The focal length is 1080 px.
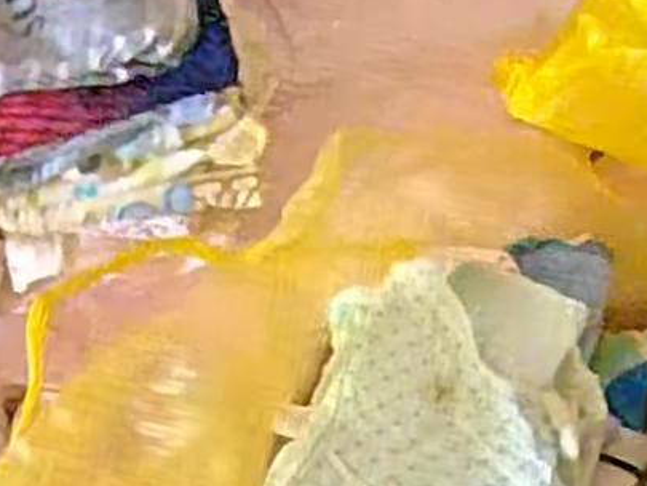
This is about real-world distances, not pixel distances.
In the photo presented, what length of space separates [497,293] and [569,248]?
0.11 metres

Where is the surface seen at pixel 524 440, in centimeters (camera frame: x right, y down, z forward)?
(8.6, 8.4, 45.6)

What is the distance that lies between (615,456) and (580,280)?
92mm

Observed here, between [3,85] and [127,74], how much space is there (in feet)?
0.19

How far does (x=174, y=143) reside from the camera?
55.4 centimetres

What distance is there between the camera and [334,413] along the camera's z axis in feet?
1.58

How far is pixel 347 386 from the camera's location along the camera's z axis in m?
0.49

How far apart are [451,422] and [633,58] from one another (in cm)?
27.4

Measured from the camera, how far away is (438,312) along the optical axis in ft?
1.62

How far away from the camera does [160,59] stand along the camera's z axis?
530 mm

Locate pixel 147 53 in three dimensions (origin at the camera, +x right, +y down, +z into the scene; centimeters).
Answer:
(-8.6, -9.3, 52.9)

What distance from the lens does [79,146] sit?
0.54 meters

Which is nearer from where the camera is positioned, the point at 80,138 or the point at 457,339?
the point at 457,339

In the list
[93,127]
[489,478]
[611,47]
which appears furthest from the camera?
[611,47]

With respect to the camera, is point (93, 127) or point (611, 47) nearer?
point (93, 127)

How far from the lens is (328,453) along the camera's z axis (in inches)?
18.66

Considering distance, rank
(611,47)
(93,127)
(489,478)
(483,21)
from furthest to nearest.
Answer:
(483,21) → (611,47) → (93,127) → (489,478)

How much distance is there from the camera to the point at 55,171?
55.0 cm

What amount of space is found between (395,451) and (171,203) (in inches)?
7.44

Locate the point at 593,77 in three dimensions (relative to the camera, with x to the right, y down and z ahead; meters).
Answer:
(0.161, -0.099, 0.639)

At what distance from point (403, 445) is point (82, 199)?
21.6 centimetres

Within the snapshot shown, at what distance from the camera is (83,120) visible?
0.54 m

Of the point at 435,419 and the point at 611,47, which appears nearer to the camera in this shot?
the point at 435,419
